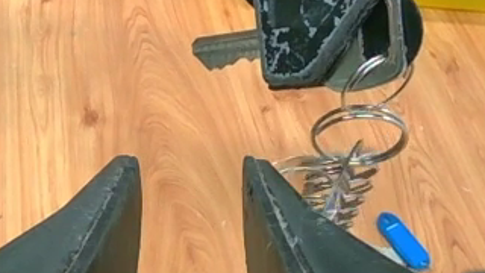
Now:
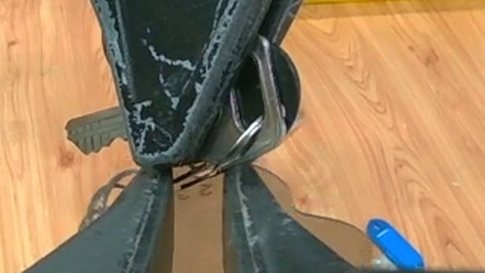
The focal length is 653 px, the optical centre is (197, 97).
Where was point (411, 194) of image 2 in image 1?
[422, 194]
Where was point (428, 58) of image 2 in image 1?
[448, 66]
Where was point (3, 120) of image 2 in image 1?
[31, 73]
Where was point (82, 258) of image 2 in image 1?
on the gripper
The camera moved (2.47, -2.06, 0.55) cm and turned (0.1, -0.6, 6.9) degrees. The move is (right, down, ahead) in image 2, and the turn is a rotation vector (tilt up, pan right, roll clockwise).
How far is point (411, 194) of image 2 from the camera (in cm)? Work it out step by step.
Same point in image 1: (422, 194)
Lens distortion: small
With the camera's turn undone = (422, 194) rotated by (-0.1, 0.6, -6.9) degrees = (440, 167)
Disparity in x = 440 - 411 = 29 px
Pixels from centre = 440 - 197 = 243 px
Depth = (focal length * move right - pixels from centre * move ahead) / disparity = (653 * 2.47 - 243 * 0.55) / 29 = (1612.91 - 133.65) / 29 = 1479.26 / 29 = 51.0 cm
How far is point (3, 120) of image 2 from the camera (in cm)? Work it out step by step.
Same point in image 1: (31, 73)
Lens distortion: small
With the camera's turn undone = (31, 73) rotated by (-0.1, 0.6, -6.9) degrees = (37, 94)
Disparity in x = 37 - 3 = 34 px
Pixels from centre = 37 - 197 = -160 px
Depth = (focal length * move right - pixels from centre * move ahead) / disparity = (653 * 2.47 - (-160) * 0.55) / 34 = (1612.91 - (-88)) / 34 = 1700.91 / 34 = 50.0 cm
